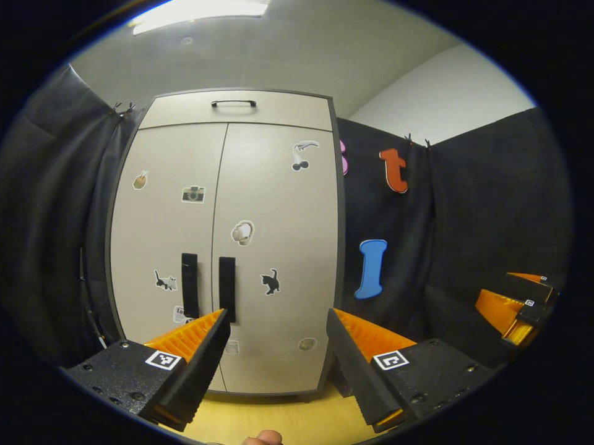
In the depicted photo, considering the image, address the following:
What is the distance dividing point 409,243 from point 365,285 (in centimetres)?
30.5

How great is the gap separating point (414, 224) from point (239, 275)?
0.813m

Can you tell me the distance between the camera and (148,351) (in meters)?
0.054

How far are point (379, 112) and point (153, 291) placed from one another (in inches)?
82.77

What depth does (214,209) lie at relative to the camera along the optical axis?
0.352m

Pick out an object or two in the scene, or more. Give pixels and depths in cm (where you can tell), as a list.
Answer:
- black vertical handle (190,284): 30.7 cm
- wooden tabletop (279,420)
- beige cabinet (229,247): 34.5 cm

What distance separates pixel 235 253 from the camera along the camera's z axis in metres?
0.345

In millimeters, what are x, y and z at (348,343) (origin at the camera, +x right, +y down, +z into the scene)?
(31, 78, 91)

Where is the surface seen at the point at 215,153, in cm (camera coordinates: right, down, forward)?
(-16.7, -16.5, 36.6)

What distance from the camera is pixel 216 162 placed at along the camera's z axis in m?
0.364

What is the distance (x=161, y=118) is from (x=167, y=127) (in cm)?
4.4

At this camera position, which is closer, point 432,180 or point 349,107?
point 432,180

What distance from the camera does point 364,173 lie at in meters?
0.770

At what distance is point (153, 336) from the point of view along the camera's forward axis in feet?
0.943

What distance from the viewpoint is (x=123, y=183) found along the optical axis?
1.017 feet

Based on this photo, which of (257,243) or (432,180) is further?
(432,180)

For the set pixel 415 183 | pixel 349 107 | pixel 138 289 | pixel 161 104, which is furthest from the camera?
pixel 349 107

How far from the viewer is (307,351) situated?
13.69 inches
